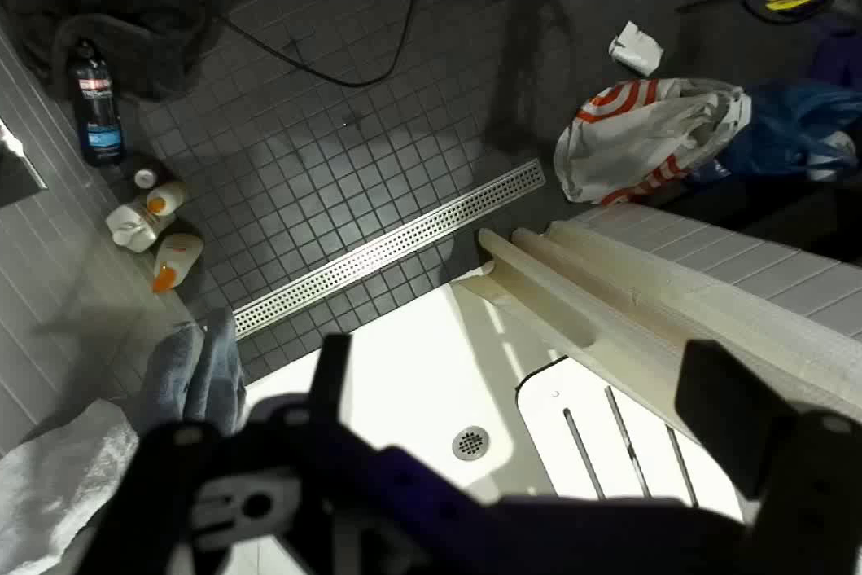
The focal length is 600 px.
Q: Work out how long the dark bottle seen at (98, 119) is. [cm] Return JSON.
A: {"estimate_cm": 23.5}
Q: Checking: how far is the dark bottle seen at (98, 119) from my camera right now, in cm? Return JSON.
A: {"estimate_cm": 109.7}
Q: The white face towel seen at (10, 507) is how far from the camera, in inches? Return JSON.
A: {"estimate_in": 19.4}
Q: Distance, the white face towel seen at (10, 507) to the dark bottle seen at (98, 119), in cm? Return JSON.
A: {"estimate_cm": 81.9}
